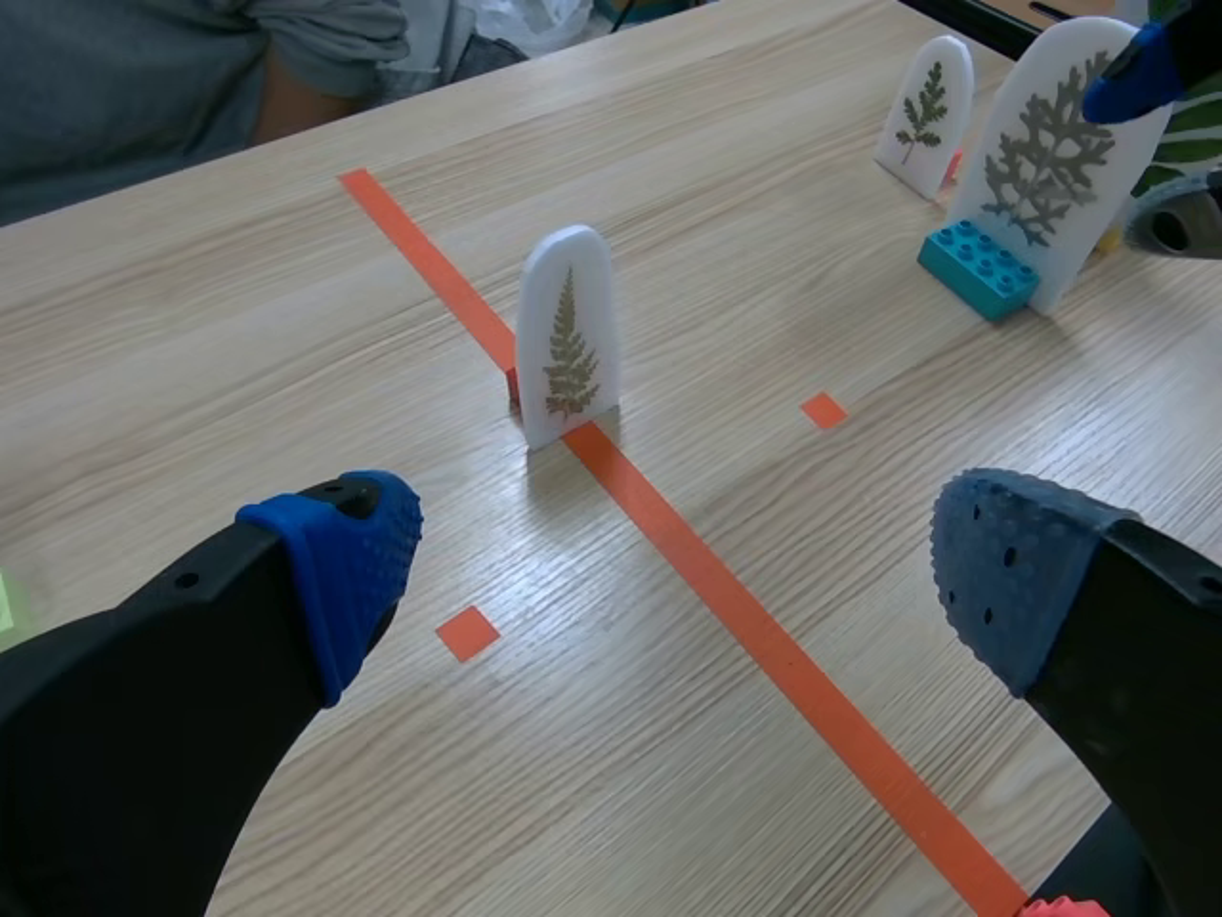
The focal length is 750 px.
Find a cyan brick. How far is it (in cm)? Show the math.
Pixel: (980, 264)
Opposite edges: (933, 233), (1023, 306)
Apparent size = √((1023 − 933)² + (306 − 233)²) = 116 px
Actual size ≈ 7.0 cm
Distance = focal length × actual size ÷ apparent size = 750 × 7.0 ÷ 116 = 45.3 cm
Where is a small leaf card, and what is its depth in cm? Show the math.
Pixel: (930, 113)
Opposite edges: (904, 183), (962, 41)
Apparent size = √((962 − 904)² + (183 − 41)²) = 153 px
Actual size ≈ 9.5 cm
Distance = focal length × actual size ÷ apparent size = 750 × 9.5 ÷ 153 = 46.6 cm
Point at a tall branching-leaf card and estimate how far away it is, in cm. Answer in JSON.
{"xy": [1049, 157], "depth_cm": 41.0}
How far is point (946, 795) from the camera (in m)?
0.293
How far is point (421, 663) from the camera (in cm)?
31.3
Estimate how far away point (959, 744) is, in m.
0.305
